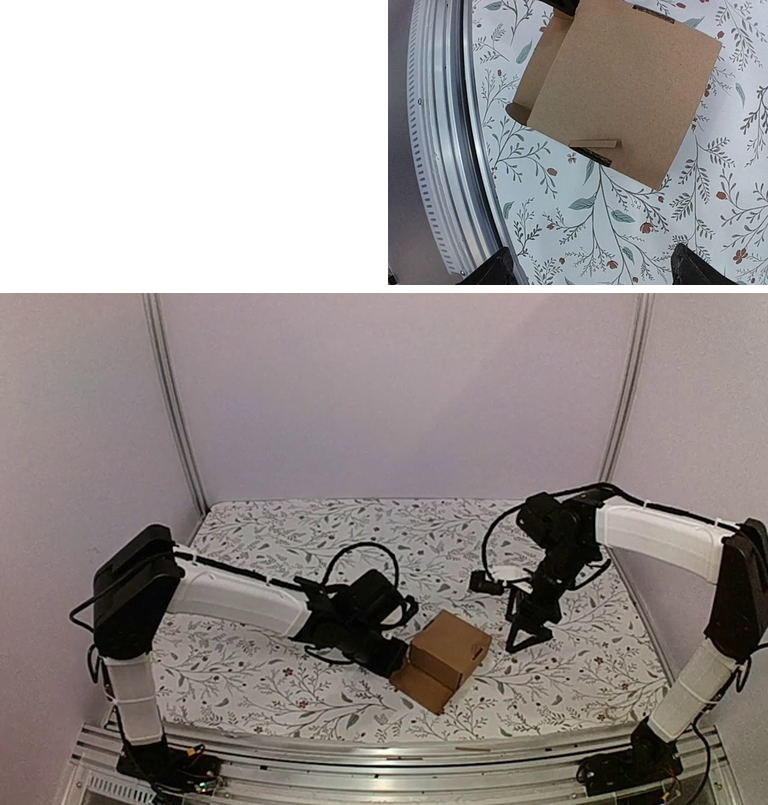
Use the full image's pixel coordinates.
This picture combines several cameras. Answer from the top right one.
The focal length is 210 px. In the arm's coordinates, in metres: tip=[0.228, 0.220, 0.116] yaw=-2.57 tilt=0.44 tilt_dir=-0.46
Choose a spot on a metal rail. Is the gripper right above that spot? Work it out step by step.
Metal rail: pixel (439, 125)
Where the gripper would land: (618, 197)
Error right in the picture ~ -0.246 m
Error up in the picture ~ 0.081 m
Picture right, in the arm's axes = (cos(yaw), sin(yaw)) = (cos(-2.57), sin(-2.57)) = (-0.841, -0.541)
Picture up, in the arm's axes = (-sin(yaw), cos(yaw)) = (0.541, -0.841)
Move = error right * picture right + error up * picture up = -0.246 * (-0.841, -0.541) + 0.081 * (0.541, -0.841) = (0.251, 0.065) m
New position = tip + move = (0.228, 0.220) + (0.251, 0.065) = (0.479, 0.285) m
Distance to move = sqrt(0.251**2 + 0.065**2) = 0.259 m
Lined up (within 0.02 m)? 0.259 >= 0.02, so no
